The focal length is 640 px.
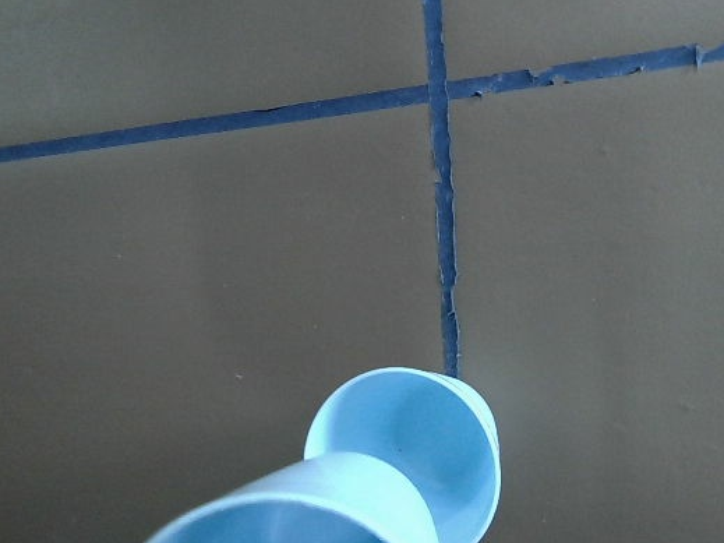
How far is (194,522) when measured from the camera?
0.185m

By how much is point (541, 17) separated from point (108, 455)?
0.341 m

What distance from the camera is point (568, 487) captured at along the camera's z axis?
1.003 ft

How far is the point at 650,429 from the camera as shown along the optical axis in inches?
11.66

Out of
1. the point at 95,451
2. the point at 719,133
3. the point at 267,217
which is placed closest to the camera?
the point at 719,133

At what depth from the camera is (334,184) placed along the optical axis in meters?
0.351

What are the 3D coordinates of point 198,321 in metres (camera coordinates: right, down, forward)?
(-0.092, 0.029, 0.371)

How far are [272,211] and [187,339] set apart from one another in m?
0.088

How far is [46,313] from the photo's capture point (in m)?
0.403

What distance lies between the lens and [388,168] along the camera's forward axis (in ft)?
1.123

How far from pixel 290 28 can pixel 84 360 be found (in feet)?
0.751

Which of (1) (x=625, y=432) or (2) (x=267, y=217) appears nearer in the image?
(1) (x=625, y=432)

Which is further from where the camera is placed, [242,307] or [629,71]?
[242,307]

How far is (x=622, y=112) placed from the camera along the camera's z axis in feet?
1.010

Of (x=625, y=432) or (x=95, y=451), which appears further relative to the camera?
(x=95, y=451)

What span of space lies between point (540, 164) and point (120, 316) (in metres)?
0.254

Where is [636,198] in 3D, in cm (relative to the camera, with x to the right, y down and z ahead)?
(13.2, -3.5, 30.4)

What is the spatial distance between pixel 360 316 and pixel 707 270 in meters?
0.171

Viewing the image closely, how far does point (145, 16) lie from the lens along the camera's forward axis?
394 mm

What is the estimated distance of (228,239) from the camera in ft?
1.208

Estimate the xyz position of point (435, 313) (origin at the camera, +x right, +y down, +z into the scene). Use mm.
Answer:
(38, 22, 330)

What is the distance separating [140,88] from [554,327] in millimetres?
276

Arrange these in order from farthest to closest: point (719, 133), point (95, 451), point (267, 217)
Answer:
point (95, 451)
point (267, 217)
point (719, 133)
